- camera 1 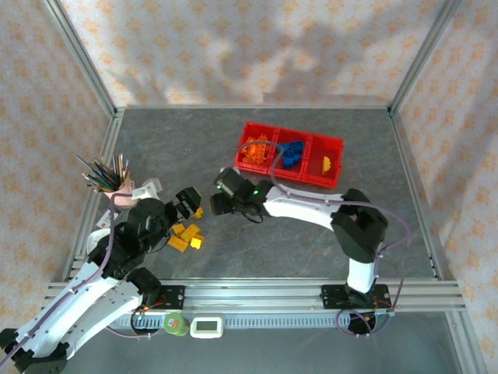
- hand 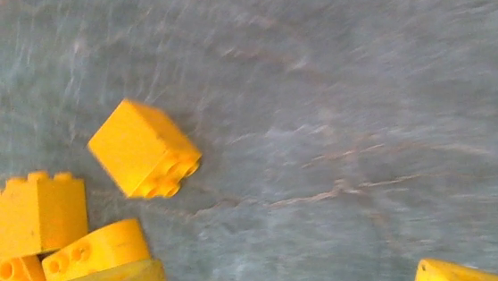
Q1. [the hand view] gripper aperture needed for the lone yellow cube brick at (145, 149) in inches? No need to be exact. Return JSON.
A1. {"value_in": 2}

